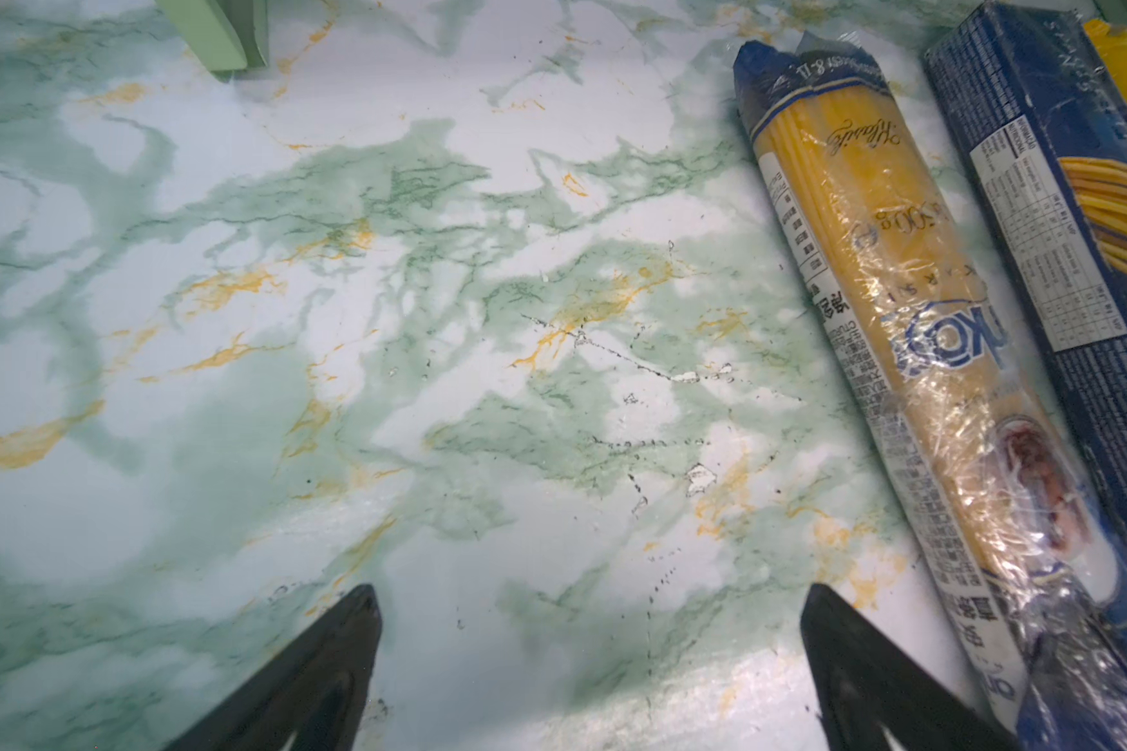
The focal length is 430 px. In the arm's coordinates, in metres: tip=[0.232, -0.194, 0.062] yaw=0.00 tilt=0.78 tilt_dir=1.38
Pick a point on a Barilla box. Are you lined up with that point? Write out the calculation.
Barilla box: at (1074, 189)
Where the gripper would land if it went straight down: (556, 571)
Error right in the image ≈ 0.215 m
Error up in the image ≈ 0.136 m
Image right, in the arm's axes = (cos(yaw), sin(yaw)) = (cos(0.00), sin(0.00)) = (1.000, 0.000)
Image up, in the arm's axes = (-sin(yaw), cos(yaw)) = (0.000, 1.000)
Move = error right × image right + error up × image up = 0.215 × (1.000, 0.000) + 0.136 × (0.000, 1.000) = (0.215, 0.136) m
Target = tip + move = (0.232, -0.194) + (0.215, 0.136) = (0.447, -0.058) m
Distance to move = √(0.215² + 0.136²) = 0.254 m
Lined up (within 0.02 m)? 0.254 ≥ 0.02, so no
